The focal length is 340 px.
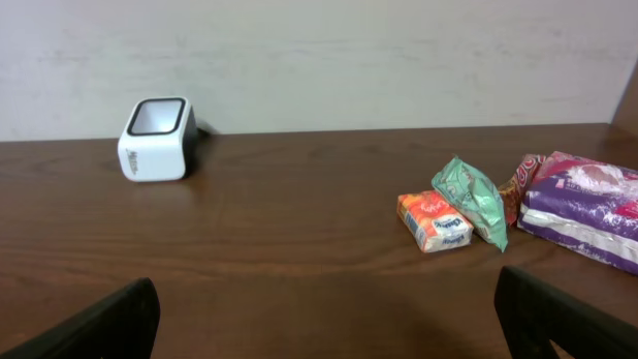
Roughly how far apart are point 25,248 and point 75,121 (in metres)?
0.305

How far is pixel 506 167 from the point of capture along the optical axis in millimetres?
492

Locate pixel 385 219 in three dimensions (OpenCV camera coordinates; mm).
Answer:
(78, 47, 394)

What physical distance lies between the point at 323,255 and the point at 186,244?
151mm

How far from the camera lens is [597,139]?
566mm

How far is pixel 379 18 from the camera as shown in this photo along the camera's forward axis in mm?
513

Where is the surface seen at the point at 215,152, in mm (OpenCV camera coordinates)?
(-172, -44, 555)

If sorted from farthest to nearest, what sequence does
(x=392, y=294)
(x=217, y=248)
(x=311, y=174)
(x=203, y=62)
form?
(x=203, y=62)
(x=311, y=174)
(x=217, y=248)
(x=392, y=294)

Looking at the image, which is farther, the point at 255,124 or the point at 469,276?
the point at 255,124

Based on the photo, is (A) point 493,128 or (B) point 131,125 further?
(A) point 493,128

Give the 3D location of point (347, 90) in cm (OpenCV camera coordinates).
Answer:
(4.8, -15.1, 57.1)

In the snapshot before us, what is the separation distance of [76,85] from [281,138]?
0.349m

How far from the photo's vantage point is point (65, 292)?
0.312 m

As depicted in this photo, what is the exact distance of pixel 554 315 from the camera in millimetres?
73

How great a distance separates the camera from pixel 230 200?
435 millimetres

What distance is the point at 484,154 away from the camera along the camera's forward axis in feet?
1.724

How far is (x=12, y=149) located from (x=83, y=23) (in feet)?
0.881

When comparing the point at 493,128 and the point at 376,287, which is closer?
the point at 376,287

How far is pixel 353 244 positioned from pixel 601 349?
0.982 feet

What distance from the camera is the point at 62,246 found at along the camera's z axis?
36.5cm

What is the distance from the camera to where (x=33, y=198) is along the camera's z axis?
0.448 m

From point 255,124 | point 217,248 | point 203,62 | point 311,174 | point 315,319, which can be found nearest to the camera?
point 315,319

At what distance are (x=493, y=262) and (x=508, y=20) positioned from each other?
0.401 m
